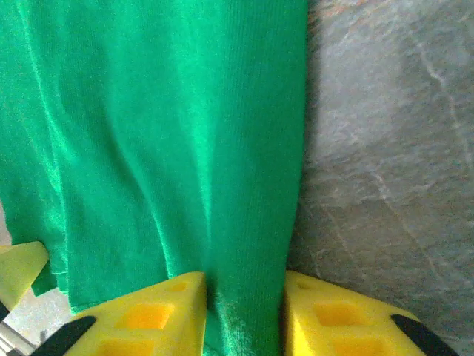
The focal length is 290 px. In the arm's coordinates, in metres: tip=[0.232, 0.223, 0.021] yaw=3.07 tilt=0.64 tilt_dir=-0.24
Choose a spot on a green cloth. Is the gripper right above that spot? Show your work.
Green cloth: at (152, 114)
Going straight down, the gripper lands at: (241, 284)
Error right in the picture ≈ -0.041 m
Error up in the picture ≈ 0.050 m
Picture right, in the arm's axes = (cos(yaw), sin(yaw)) = (cos(3.07), sin(3.07)) = (-0.997, 0.072)
Picture up, in the arm's axes = (-sin(yaw), cos(yaw)) = (-0.072, -0.997)
Move = error right × picture right + error up × picture up = -0.041 × (-0.997, 0.072) + 0.050 × (-0.072, -0.997) = (0.037, -0.053) m
New position = tip + move = (0.232, 0.223) + (0.037, -0.053) = (0.269, 0.170) m
Distance to move = √(0.037² + (-0.053)²) = 0.065 m
Lined up (within 0.02 m)? 0.065 ≥ 0.02, so no
